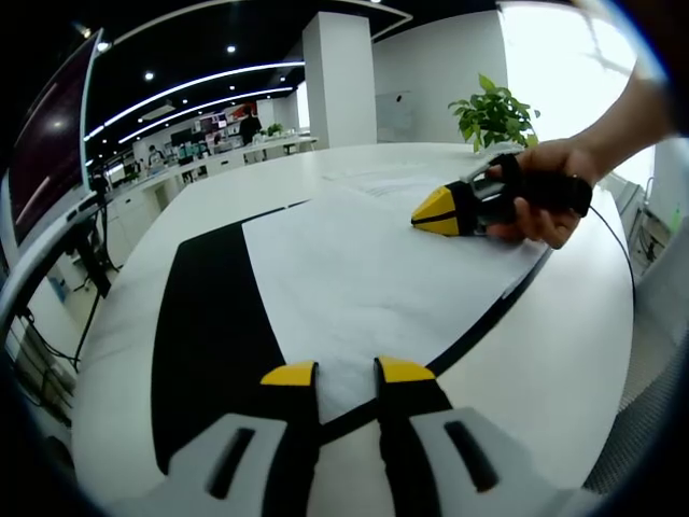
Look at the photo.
**Question:** Need depth of the spot at pixel column 383, row 368 from the camera.
(A) 41.9 cm (B) 20.3 cm (C) 9.8 cm
**Answer:** (C)

**Question:** how far away is the spot at pixel column 249, row 83 from the spot at pixel column 473, row 394
(A) 1508.9 cm (B) 691.2 cm (C) 316.6 cm (D) 3294.0 cm
**Answer:** (B)

**Question:** Distance of the spot at pixel column 419, row 279 from the lens?
(A) 17.4 cm (B) 10.3 cm
**Answer:** (A)

